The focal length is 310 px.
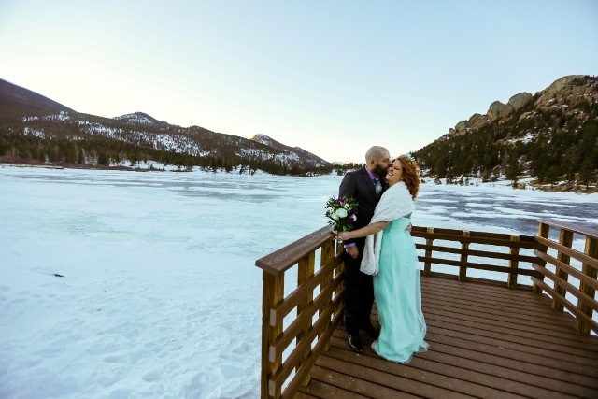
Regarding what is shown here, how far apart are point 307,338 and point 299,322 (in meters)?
0.27

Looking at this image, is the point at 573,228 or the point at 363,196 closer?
the point at 363,196

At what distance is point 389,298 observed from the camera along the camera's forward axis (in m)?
2.88

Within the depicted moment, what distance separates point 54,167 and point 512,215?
96263mm

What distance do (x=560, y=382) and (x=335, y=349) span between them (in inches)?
72.2

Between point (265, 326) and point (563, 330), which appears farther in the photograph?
point (563, 330)

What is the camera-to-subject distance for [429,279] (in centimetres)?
515

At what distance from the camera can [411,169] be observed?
9.59 ft

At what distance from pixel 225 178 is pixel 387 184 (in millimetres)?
59077

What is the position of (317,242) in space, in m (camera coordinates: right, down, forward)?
(0.15, 0.34, 2.51)

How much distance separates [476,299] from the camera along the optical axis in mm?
4359

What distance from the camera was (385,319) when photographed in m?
2.92

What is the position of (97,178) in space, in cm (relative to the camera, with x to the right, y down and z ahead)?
(-2767, -295, 4322)

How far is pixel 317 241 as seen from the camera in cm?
253

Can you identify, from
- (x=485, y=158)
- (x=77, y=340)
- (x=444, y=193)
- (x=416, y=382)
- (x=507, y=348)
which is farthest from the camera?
(x=485, y=158)

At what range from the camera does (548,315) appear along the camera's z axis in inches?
152

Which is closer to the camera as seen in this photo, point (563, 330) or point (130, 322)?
point (563, 330)

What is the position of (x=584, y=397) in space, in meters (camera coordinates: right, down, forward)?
(2.19, 1.52, 2.41)

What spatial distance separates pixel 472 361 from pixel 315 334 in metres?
1.51

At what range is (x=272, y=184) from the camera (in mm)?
48344

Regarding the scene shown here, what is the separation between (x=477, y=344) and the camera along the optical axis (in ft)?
10.3

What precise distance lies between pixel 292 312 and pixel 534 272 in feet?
12.0

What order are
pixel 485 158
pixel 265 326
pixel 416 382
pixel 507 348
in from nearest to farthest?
pixel 265 326
pixel 416 382
pixel 507 348
pixel 485 158
